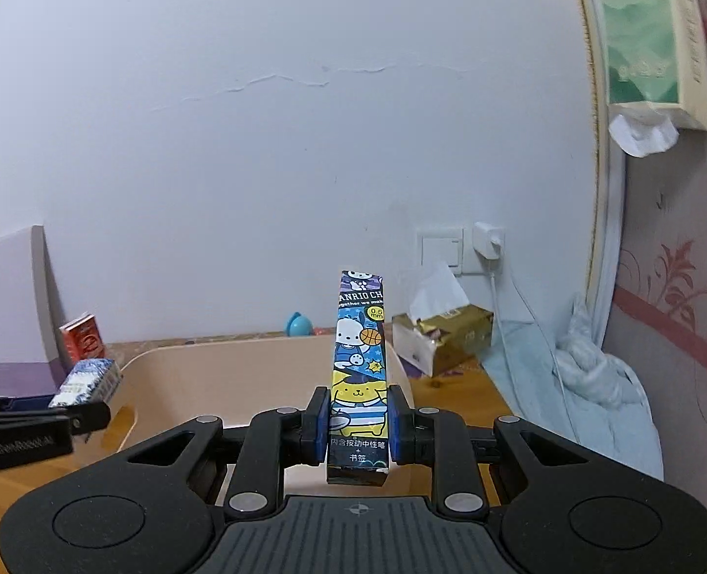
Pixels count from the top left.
The pen box seen at (360, 359) is at a depth of 139mm.
In this image, the depth of pixel (180, 47) is roughly 493mm.
The distance between the lens and pixel (395, 235) is 632mm.
In camera coordinates, pixel (312, 52) has a depth of 518mm.
The estimated depth of pixel (244, 460) from the camera is 70mm.
